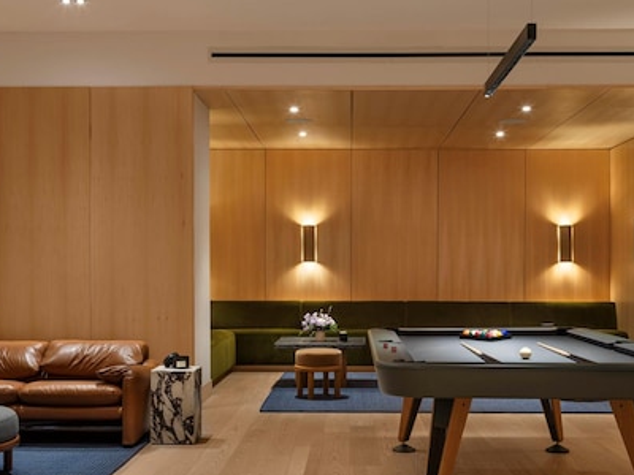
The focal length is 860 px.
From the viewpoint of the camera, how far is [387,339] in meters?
5.23

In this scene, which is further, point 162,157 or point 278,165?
point 278,165

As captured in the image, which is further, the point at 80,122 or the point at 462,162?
the point at 462,162

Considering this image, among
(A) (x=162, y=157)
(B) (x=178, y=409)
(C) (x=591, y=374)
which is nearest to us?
(C) (x=591, y=374)

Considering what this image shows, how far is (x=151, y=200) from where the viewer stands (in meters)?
7.69

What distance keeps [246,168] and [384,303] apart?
2616mm

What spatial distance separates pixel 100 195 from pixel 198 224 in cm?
93

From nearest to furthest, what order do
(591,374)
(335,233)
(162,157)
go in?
(591,374), (162,157), (335,233)

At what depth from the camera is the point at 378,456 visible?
5.92 m

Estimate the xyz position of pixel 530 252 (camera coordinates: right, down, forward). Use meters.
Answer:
(2.89, 0.20, 11.56)

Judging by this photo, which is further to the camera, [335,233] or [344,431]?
[335,233]

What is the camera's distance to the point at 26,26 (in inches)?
302

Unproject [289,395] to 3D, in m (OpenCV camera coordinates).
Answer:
(-0.29, 1.65, 8.93)

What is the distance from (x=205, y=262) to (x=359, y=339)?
222 cm

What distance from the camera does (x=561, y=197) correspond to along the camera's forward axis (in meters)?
11.5

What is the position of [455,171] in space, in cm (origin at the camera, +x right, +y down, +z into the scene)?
(188, -89, 1160)

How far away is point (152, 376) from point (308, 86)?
2.98 m

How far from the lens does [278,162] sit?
11.7m

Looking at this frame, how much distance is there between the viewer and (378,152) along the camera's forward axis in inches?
458

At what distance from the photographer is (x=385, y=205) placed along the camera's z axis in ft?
38.1

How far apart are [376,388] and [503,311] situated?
271cm

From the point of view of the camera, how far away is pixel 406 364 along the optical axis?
13.0 ft

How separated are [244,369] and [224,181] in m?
2.59
